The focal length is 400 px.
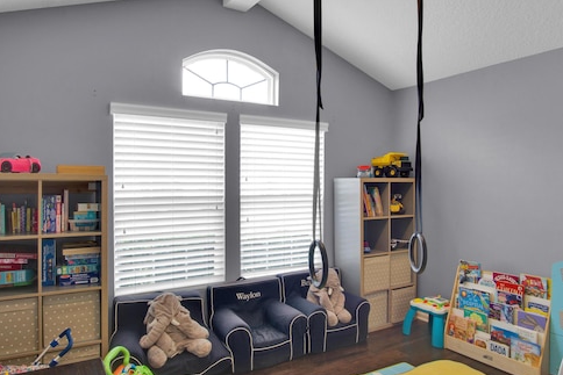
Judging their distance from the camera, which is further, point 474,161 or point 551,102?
point 474,161

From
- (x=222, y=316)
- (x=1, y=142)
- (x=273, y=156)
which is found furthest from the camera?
(x=273, y=156)

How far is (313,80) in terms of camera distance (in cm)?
420

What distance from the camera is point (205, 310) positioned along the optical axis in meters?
3.55

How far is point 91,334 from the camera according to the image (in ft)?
8.92

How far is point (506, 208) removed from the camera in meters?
3.64

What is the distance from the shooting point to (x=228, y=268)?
3.79 m

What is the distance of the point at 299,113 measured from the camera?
163 inches

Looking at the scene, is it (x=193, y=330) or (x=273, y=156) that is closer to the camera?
(x=193, y=330)

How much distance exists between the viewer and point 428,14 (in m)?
3.27

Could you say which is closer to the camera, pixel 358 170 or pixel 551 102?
pixel 551 102

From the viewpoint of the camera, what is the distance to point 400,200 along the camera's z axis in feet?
15.0

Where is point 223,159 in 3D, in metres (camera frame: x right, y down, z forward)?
(-0.53, -0.26, 3.73)

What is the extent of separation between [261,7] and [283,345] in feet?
10.3

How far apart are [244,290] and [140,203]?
120 cm

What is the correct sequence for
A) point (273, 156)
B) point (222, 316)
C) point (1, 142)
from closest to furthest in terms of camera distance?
1. point (1, 142)
2. point (222, 316)
3. point (273, 156)

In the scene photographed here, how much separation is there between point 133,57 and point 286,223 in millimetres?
2100

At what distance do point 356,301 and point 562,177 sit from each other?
6.76 feet

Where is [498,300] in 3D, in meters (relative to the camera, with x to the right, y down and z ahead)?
(1.87, 0.97, 3.42)

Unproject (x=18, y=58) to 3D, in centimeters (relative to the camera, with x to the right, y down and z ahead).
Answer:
(-189, -93, 292)

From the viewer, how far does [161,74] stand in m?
3.44

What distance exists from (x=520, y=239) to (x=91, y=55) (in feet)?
12.9

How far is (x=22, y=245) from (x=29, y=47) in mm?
1432
